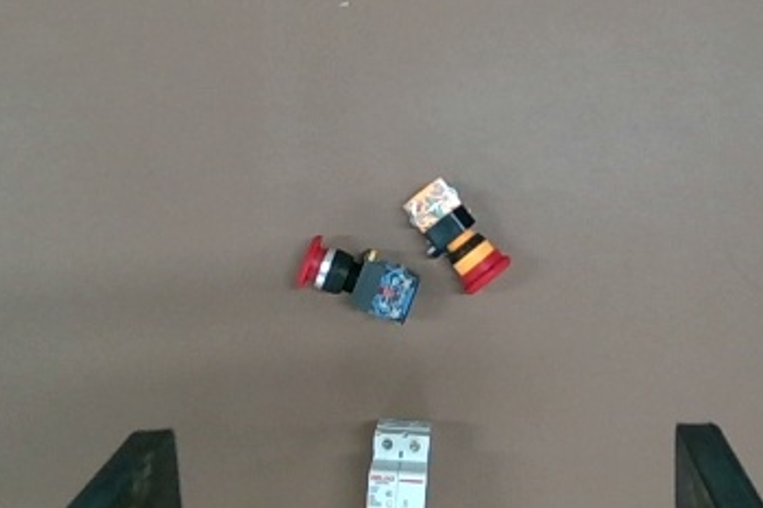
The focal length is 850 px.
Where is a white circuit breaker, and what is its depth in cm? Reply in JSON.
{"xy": [402, 487], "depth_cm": 51.7}
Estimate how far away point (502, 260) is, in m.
0.562
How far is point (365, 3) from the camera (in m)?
0.597
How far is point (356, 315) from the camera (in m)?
0.583
